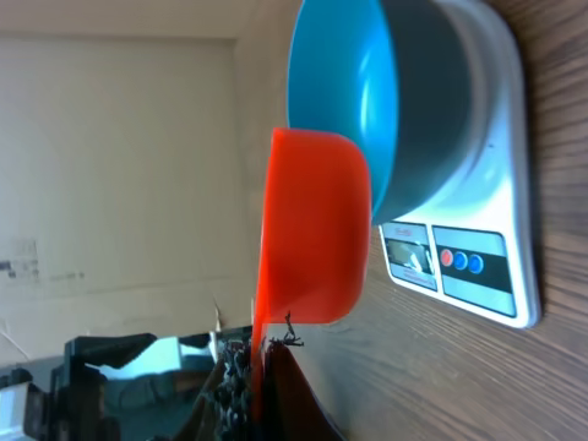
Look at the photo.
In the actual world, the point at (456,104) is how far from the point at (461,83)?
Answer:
about 1.2 cm
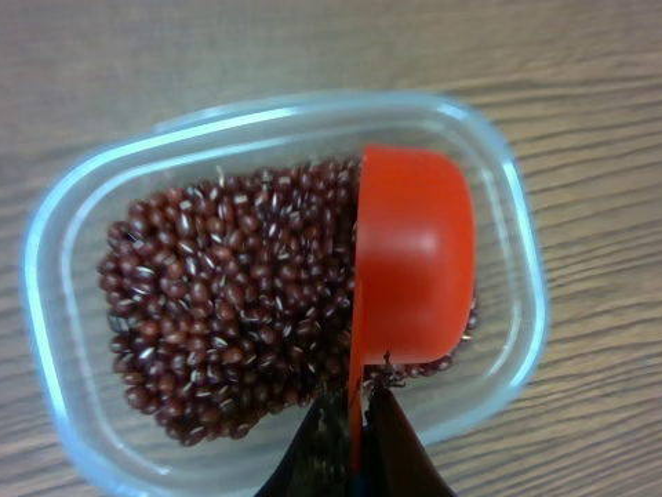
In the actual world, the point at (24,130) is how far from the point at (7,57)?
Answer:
about 3.2 cm
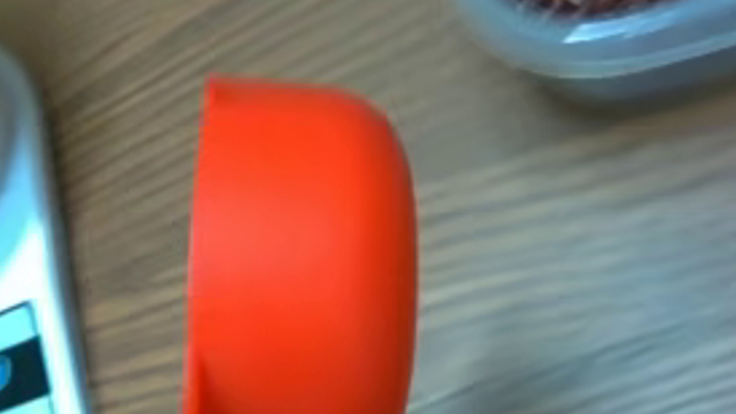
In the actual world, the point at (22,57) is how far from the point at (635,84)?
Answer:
about 27.5 cm
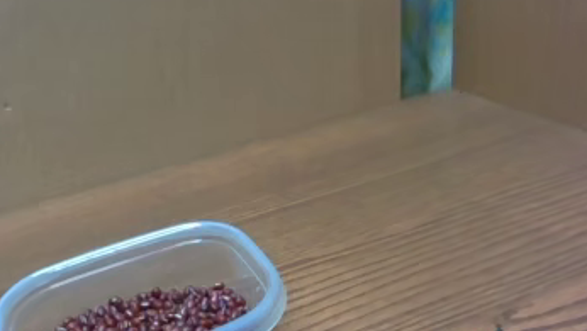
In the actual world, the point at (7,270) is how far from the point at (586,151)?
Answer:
about 53.4 cm
